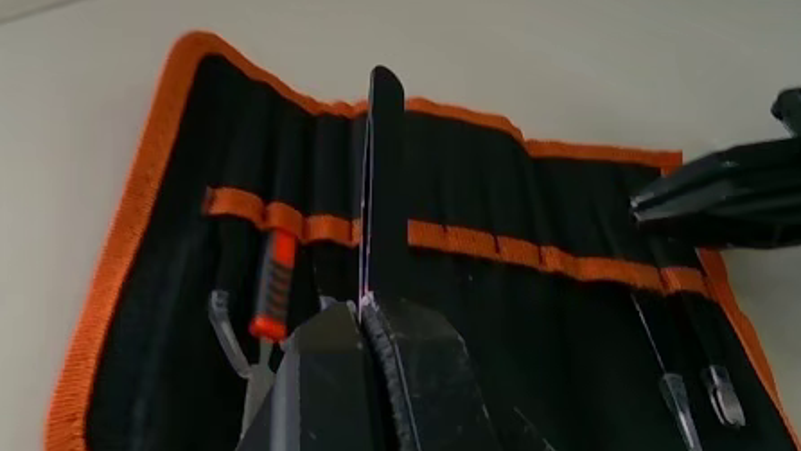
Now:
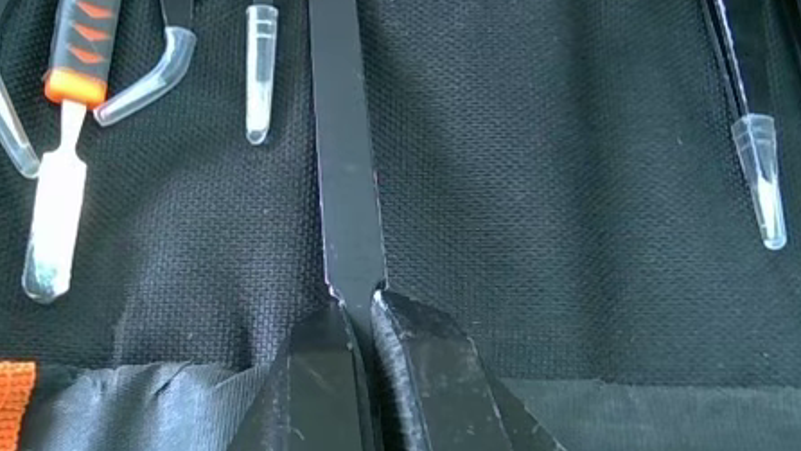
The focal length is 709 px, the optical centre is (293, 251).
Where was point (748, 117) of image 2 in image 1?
[666, 376]
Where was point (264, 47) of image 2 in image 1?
hidden
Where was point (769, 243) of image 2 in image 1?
out of view
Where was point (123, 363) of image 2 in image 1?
out of view
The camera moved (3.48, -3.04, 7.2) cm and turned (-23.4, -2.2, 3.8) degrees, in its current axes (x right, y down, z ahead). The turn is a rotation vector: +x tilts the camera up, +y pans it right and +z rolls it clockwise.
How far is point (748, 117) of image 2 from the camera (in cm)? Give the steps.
In image 1: (666, 376)
Lens distortion: too large to triangulate
Estimated depth: about 13.1 cm
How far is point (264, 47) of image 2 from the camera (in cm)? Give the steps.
In image 1: hidden, so can't triangulate
Estimated depth: about 12.3 cm
